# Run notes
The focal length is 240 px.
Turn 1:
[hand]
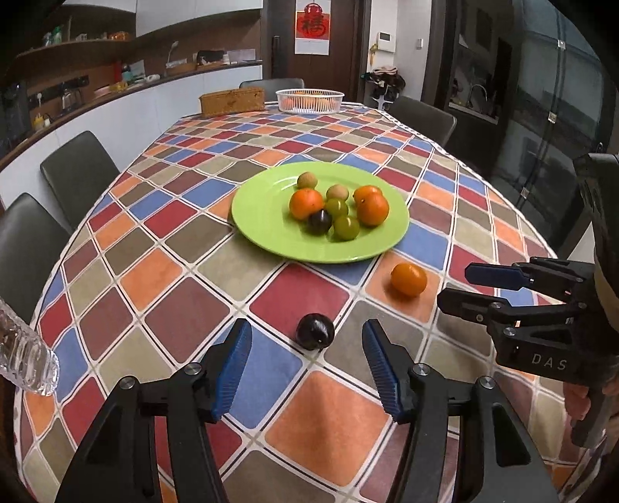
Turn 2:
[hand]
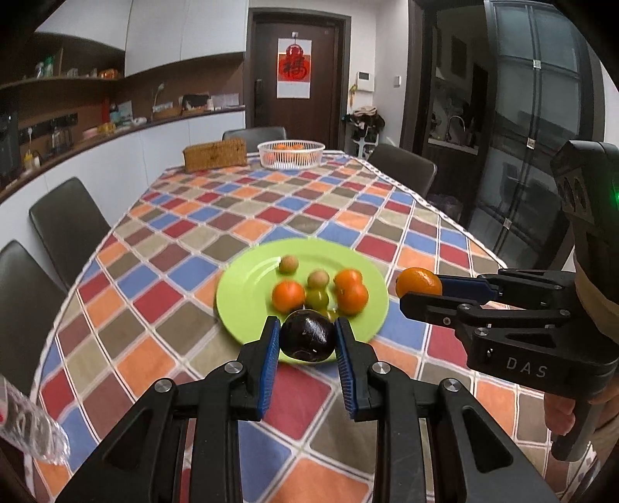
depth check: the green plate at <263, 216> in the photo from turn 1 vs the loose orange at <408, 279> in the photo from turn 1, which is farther The green plate
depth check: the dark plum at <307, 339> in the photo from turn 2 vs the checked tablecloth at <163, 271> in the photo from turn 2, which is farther The checked tablecloth
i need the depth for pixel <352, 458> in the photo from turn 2 About 15.2 centimetres
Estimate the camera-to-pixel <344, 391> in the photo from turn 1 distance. About 15.3 centimetres
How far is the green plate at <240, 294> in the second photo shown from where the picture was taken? About 29.2 centimetres
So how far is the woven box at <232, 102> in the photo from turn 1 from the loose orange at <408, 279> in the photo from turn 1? About 89.8 centimetres
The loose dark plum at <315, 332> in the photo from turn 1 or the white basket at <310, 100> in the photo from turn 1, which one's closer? The loose dark plum
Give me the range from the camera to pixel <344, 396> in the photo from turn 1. About 15.0 centimetres
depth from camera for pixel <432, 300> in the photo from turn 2 About 12.9 centimetres
